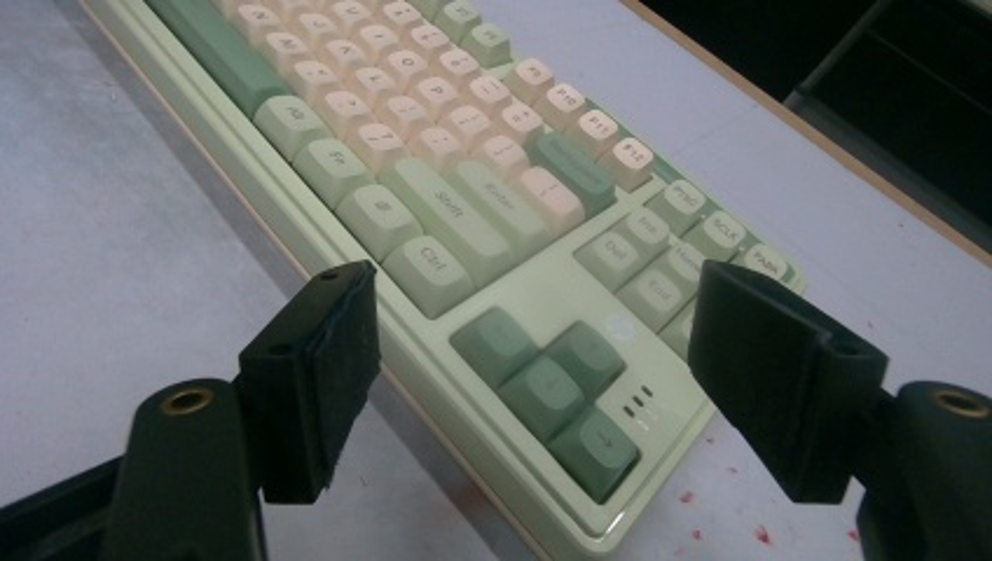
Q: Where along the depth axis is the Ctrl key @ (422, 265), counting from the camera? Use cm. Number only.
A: 14
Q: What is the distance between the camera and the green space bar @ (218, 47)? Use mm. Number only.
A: 174
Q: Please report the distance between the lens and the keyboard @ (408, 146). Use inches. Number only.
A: 7
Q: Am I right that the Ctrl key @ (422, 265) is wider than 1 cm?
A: yep
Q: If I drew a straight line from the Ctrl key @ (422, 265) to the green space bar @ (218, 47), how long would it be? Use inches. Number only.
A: 4
